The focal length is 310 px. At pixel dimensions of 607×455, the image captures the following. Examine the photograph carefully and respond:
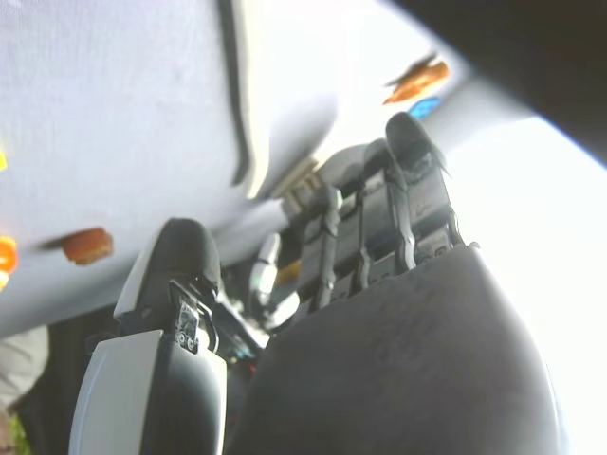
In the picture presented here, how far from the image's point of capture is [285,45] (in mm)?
217

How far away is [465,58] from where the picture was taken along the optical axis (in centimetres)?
36.5

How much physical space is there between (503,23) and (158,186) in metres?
0.398

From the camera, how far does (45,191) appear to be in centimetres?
24.1

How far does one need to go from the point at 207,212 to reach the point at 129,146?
0.211 metres

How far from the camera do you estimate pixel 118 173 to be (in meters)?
0.267

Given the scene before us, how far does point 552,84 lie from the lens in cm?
38.9

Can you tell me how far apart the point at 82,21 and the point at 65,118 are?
2.77 inches

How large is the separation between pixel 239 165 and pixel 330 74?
0.146m

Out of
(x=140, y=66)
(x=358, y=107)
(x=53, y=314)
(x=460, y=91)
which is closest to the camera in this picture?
(x=140, y=66)

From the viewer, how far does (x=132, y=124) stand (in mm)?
220

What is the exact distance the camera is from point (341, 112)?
0.350 meters

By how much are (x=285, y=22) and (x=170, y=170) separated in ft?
0.578

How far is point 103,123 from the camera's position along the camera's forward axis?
0.679 feet

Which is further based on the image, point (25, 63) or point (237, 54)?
point (237, 54)

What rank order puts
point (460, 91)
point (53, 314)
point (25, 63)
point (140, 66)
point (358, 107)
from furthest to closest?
point (53, 314) → point (460, 91) → point (358, 107) → point (140, 66) → point (25, 63)

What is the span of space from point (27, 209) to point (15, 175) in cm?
5.4

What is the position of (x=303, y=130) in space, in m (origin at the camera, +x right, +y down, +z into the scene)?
(-0.021, -0.119, 0.347)

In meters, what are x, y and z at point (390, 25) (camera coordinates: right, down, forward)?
(0.056, -0.170, 0.247)

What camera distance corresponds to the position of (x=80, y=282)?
46.2 cm

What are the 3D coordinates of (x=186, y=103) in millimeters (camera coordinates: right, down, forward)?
(-100, -98, 227)

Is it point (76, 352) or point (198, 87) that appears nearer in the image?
point (198, 87)

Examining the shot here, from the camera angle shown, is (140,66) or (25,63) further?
(140,66)
